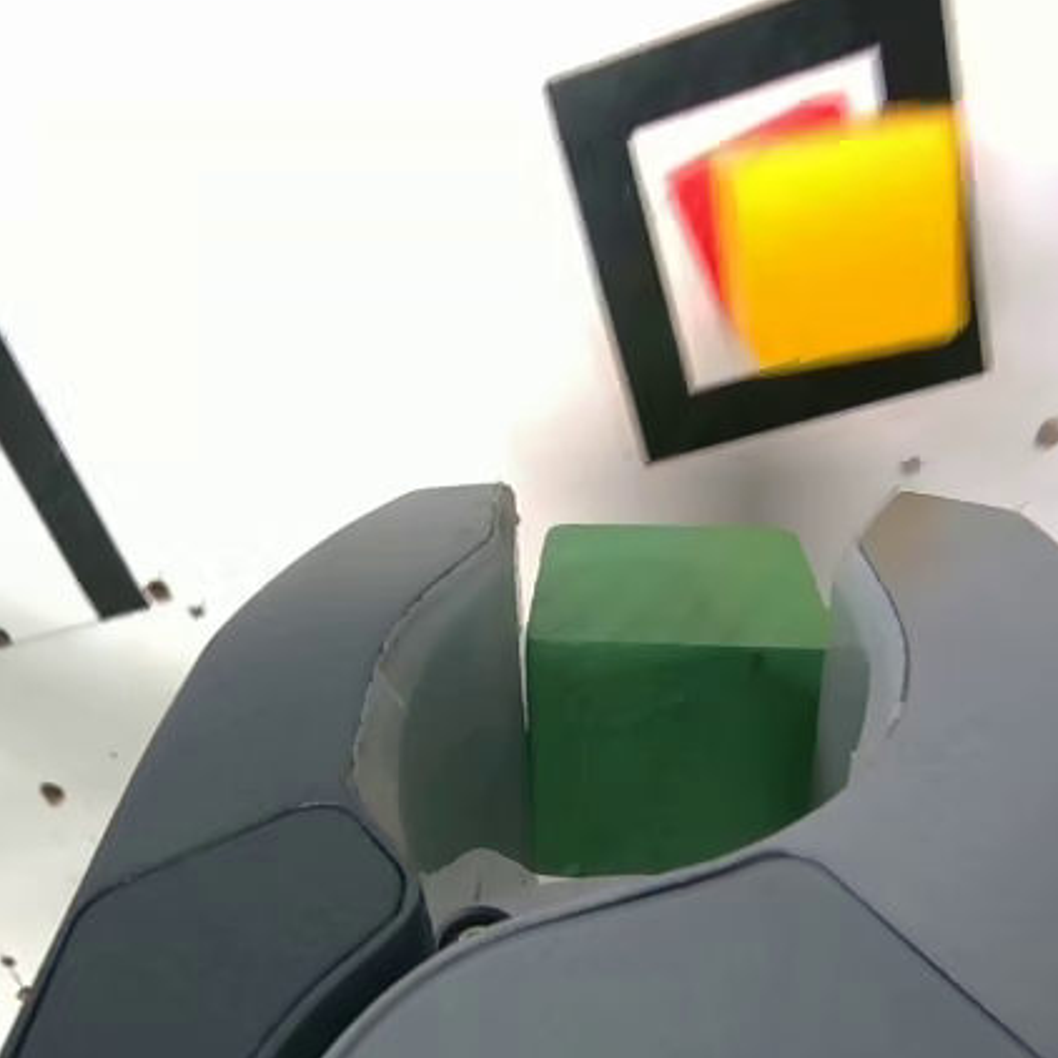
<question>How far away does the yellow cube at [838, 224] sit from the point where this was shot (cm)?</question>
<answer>About 18.0 centimetres</answer>
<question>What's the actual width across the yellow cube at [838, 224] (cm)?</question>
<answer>About 4.4 centimetres</answer>
